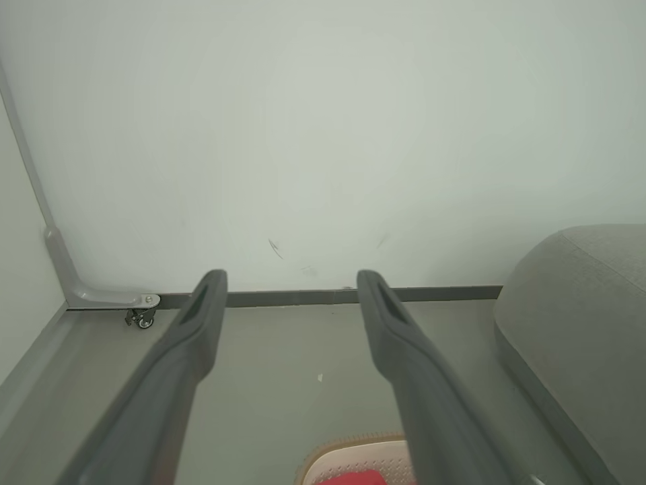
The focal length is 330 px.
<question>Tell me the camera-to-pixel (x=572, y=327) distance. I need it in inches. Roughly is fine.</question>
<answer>20</answer>
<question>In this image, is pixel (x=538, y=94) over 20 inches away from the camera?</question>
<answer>yes</answer>
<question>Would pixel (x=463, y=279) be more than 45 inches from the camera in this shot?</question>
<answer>no</answer>
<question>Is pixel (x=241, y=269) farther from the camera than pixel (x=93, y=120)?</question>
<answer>yes</answer>
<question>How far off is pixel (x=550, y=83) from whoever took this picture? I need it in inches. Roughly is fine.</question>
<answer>26</answer>
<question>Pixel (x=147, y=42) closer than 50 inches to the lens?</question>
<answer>yes</answer>
